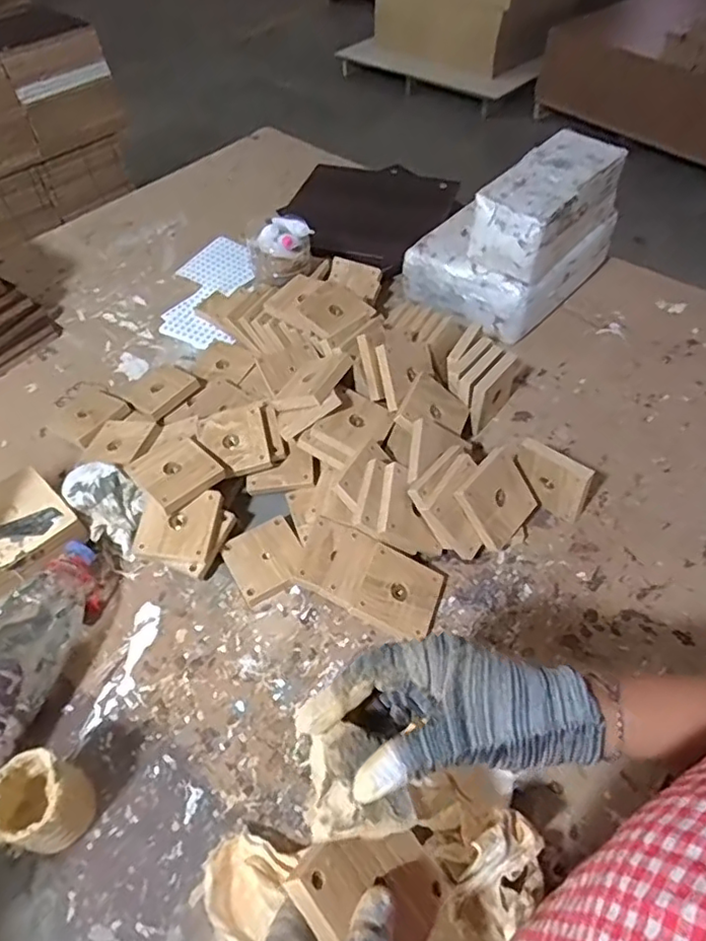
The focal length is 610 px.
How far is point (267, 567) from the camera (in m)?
0.677
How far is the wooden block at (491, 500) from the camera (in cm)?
66.7
